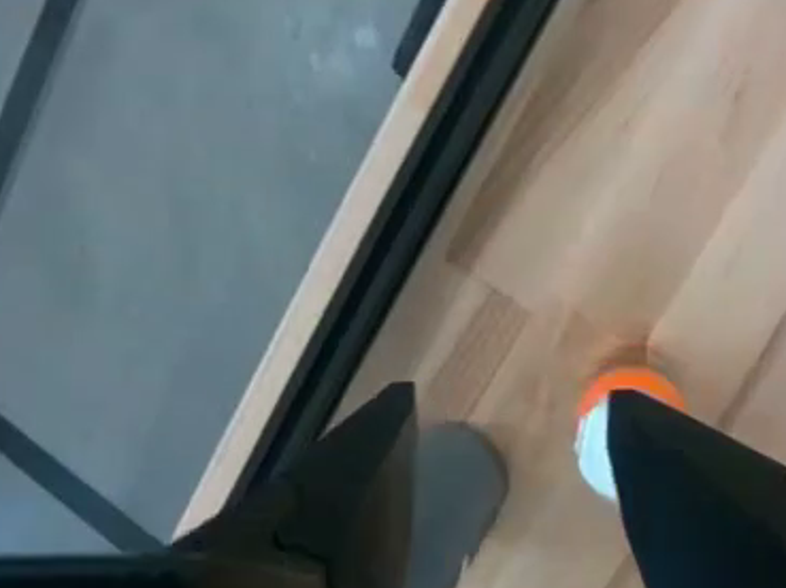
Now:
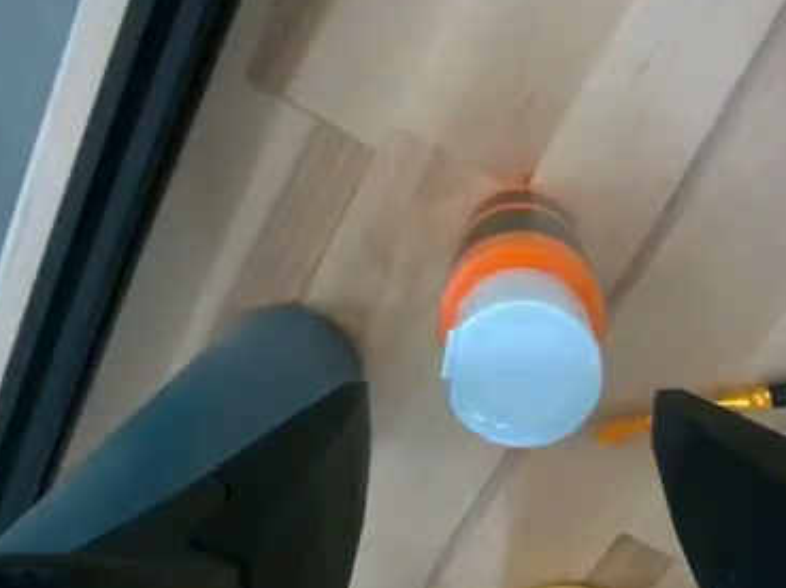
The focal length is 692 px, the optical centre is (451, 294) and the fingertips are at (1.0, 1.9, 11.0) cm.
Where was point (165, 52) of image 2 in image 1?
[399, 233]
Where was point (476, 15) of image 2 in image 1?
[610, 222]
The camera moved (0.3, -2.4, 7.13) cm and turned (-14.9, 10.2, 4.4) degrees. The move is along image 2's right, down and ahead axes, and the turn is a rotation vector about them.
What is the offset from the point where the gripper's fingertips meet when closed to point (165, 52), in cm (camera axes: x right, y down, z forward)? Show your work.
In image 1: (399, 233)
Lens distortion: small
Corrected for the turn = (399, 233) rotated by (14.9, -10.2, -4.4) degrees = (252, 47)
Shift in x = 252 - 165 = 87 px
Pixels from centre = 252 - 451 = -199 px
Depth = (focal length * move right - pixels from centre * move ahead) / shift = (692 * 0.3 - (-199) * 7.13) / 87 = (207.6 - (-1418.87)) / 87 = 1626.47 / 87 = 18.7 cm
Right of the camera = (x - centre x) * depth / focal length = (165 - 451) * 18.7 / 692 = -7.7 cm
Down from the camera = (y - centre y) * depth / focal length = (52 - 294) * 18.7 / 692 = -6.5 cm
From the fingertips = (right, down, depth) - fingertips = (-7.7, -6.5, 18.7) - (1.0, 1.9, 11.0) = (-8.7, -8.4, 7.7) cm
Would the fingertips close on that exact spot? no
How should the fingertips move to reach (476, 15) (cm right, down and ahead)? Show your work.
In image 1: (610, 222)
Lens distortion: small
Corrected for the turn = (610, 222) rotated by (14.9, -10.2, -4.4) degrees = (476, 27)
Shift in y = 27 - 15 = 12 px
Pixels from centre = 27 - 294 = -267 px
Depth = (focal length * move down - pixels from centre * move ahead) / shift = (692 * (-2.4) - (-267) * 7.13) / 12 = (-1660.8 - (-1903.71)) / 12 = 242.91 / 12 = 20.2 cm
Right of the camera = (x - centre x) * depth / focal length = (476 - 451) * 20.2 / 692 = 0.7 cm
Down from the camera = (y - centre y) * depth / focal length = (15 - 294) * 20.2 / 692 = -8.1 cm
From the fingertips = (right, down, depth) - fingertips = (0.7, -8.1, 20.2) - (1.0, 1.9, 11.0) = (-0.3, -10.0, 9.2) cm
Would the fingertips close on that exact spot? no
